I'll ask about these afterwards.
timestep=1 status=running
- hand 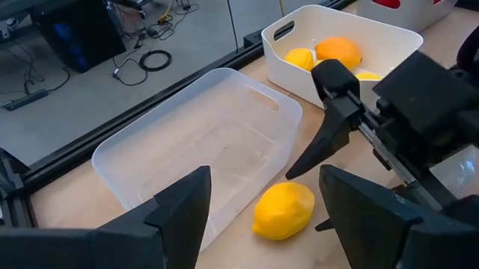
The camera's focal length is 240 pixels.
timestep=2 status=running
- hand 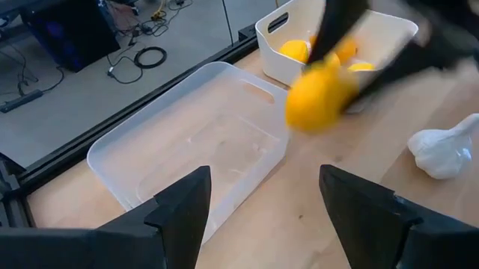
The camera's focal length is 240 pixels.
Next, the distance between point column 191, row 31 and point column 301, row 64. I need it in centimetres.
216.4 centimeters.
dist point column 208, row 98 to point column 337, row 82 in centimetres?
24.3 centimeters.
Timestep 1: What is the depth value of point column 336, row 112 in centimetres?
20.4 centimeters.
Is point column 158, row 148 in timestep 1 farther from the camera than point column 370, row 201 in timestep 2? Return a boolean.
True
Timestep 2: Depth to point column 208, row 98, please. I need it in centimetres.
39.2 centimeters.
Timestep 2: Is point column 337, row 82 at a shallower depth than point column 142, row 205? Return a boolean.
False
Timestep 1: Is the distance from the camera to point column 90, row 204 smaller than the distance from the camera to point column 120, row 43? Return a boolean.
True
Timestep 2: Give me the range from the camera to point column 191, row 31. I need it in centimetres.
223.7 centimeters.
